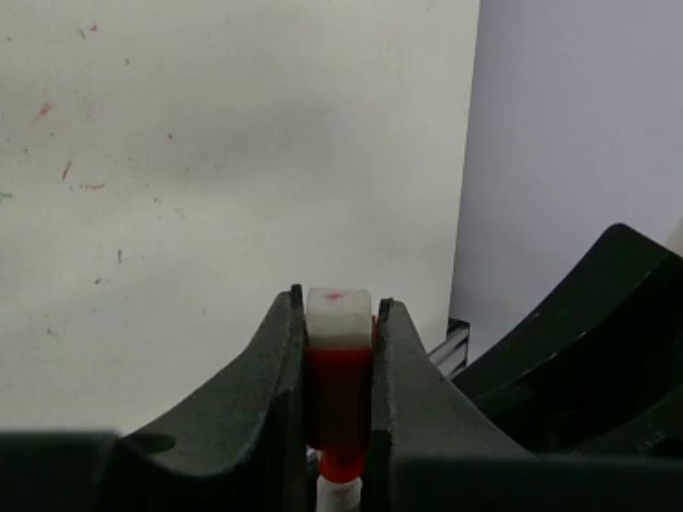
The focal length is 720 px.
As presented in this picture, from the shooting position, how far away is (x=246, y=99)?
0.402 m

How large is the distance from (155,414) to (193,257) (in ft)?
0.278

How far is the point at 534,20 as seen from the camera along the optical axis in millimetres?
728

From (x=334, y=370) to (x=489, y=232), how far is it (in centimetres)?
69.9

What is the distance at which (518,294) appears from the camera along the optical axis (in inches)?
31.29

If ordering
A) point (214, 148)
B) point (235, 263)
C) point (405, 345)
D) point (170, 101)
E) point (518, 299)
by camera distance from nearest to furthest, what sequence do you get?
point (405, 345) → point (170, 101) → point (214, 148) → point (235, 263) → point (518, 299)

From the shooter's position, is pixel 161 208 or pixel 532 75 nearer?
pixel 161 208

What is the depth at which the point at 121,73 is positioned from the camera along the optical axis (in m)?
0.321

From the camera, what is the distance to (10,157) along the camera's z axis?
281 millimetres

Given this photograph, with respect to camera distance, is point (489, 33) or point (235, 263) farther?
point (489, 33)

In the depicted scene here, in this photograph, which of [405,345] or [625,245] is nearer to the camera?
[405,345]

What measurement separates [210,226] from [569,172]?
47.1 centimetres

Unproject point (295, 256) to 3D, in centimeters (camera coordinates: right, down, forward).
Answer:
(-3.0, 0.0, 47.9)

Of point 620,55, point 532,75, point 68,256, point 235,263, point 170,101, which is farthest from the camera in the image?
point 532,75

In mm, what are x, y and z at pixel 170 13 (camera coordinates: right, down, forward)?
(-81, -115, 338)

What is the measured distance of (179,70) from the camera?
0.351 m

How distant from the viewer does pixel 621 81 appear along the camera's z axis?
2.287ft

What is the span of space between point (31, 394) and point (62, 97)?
0.415 ft

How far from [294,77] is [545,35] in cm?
39.5

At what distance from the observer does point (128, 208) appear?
0.340m

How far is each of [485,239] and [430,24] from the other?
282mm

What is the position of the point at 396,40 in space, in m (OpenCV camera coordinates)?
(0.043, -0.168, 0.548)

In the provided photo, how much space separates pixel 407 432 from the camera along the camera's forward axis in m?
0.080
